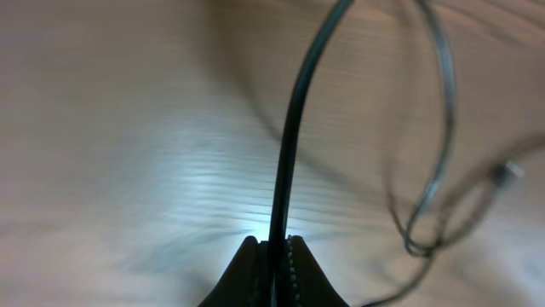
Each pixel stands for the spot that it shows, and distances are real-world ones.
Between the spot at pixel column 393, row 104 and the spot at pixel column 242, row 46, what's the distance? Around 13.4cm.
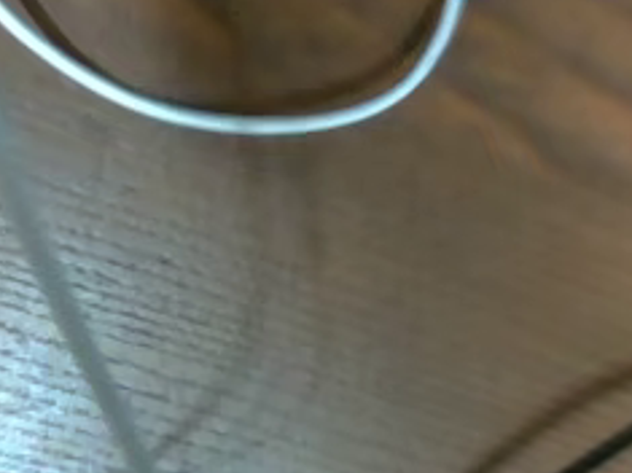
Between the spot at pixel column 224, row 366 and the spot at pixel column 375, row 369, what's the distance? Around 3.6cm.
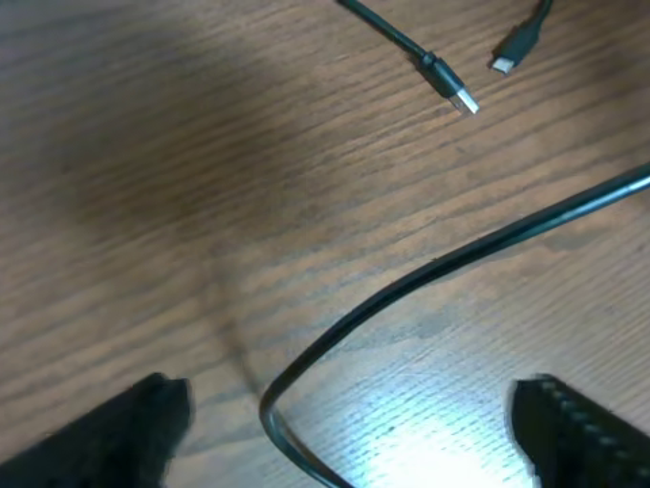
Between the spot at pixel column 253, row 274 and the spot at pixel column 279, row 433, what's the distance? Around 7.1cm.
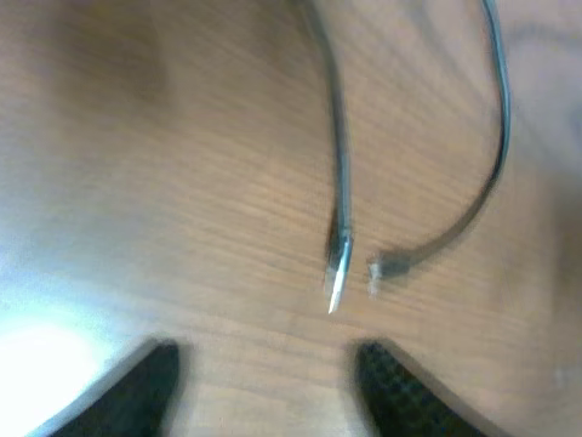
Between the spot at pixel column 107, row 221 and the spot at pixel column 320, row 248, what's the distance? Around 10.6cm.
